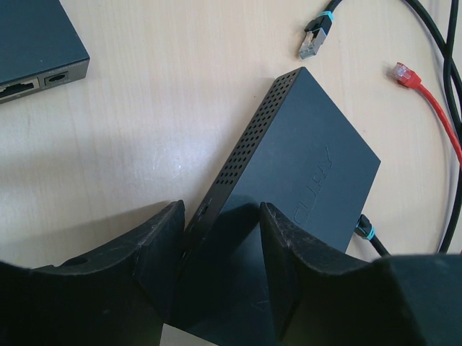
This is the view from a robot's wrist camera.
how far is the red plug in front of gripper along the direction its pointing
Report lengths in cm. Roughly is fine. Approx. 15 cm.
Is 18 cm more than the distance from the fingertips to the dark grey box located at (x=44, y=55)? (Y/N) Y.
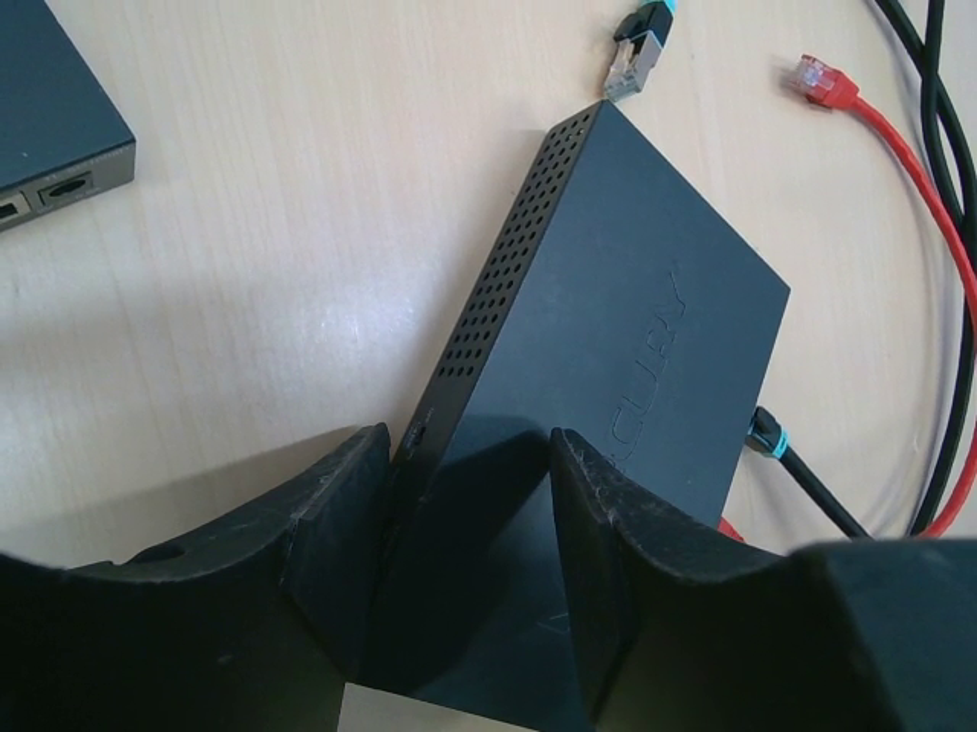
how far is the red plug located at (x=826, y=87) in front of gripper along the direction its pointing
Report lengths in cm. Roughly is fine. Approx. 17 cm.
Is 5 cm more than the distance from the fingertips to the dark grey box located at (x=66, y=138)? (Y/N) N.
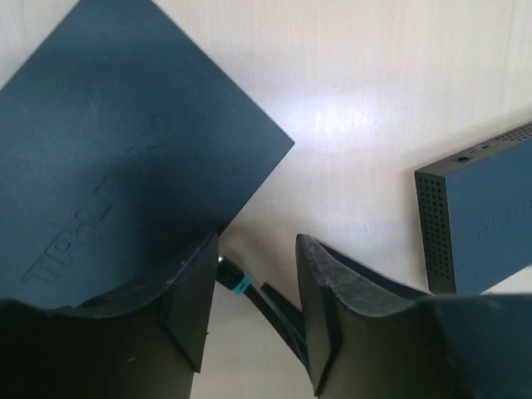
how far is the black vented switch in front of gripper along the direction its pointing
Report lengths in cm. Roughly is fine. Approx. 6 cm.
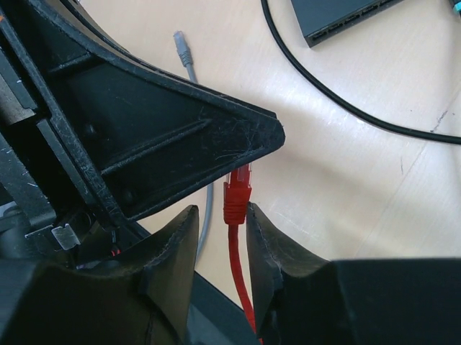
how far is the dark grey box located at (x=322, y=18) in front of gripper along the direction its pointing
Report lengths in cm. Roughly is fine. Approx. 18 cm.
